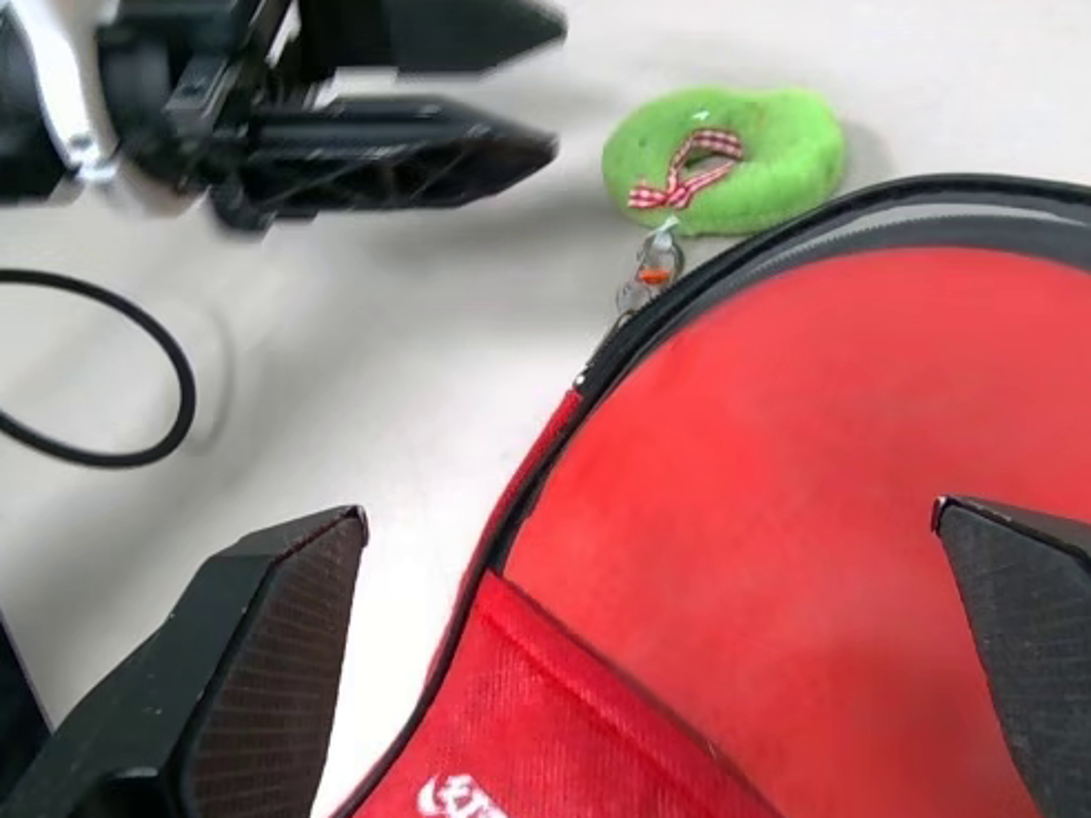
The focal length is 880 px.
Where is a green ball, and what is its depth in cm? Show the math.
Pixel: (792, 136)
Edge pixels: (604, 160), (843, 160)
Size in the image = 843 - 604 = 239 px
Real size ≈ 7.4 cm
Depth = focal length × real size / size in the image = 880 × 7.4 / 239 = 27.2 cm
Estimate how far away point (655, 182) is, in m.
0.270
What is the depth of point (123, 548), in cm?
29.5
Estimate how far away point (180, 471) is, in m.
0.305
